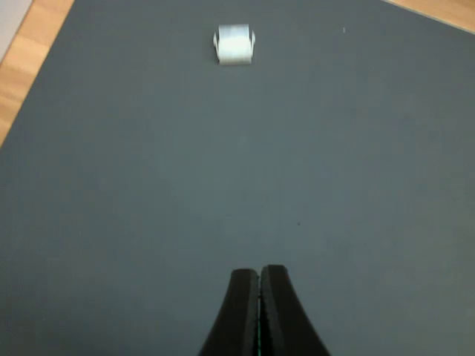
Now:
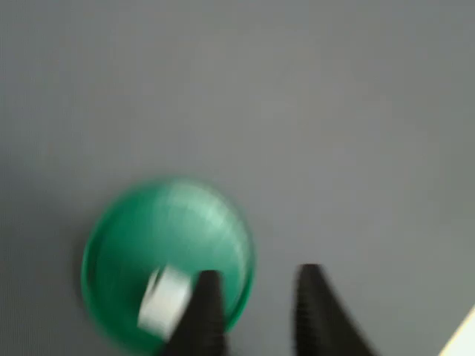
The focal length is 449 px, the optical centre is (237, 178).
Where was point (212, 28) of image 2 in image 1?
[240, 213]
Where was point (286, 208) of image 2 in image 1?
[338, 322]
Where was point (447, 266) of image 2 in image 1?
out of view
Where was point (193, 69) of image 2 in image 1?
[236, 245]
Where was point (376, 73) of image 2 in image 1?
[366, 200]
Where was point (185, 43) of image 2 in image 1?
[225, 230]
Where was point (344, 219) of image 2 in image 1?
[386, 316]
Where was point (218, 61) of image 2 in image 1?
[251, 233]
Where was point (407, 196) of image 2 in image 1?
[428, 282]
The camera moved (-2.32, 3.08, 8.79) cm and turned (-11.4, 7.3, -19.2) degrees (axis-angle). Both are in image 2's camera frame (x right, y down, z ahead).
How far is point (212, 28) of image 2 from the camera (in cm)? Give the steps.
In image 1: (240, 213)
Lens distortion: small
Without the rotation = (240, 213) rotated by (11.4, -7.3, 19.2) degrees = (186, 114)
Disparity in y = 114 - 28 = 86 px
Pixels from centre = 114 - 178 = -64 px
Depth = (focal length · move down - pixels from centre · move ahead) / disparity = (449 · 3.08 - (-64) · 8.79) / 86 = (1382.92 - (-562.56)) / 86 = 1945.48 / 86 = 22.6 cm
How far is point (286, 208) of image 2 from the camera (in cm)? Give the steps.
In image 1: (338, 322)
Lens distortion: small
Without the rotation = (338, 322) rotated by (11.4, -7.3, 19.2) degrees = (242, 242)
Disparity in x = 242 - 286 = -44 px
Pixels from centre = 242 - 237 = 5 px
Depth = (focal length · move right - pixels from centre · move ahead) / disparity = (449 · (-2.32) - 5 · 8.79) / (-44) = (-1041.68 - 43.95) / (-44) = -1085.63 / (-44) = 24.7 cm
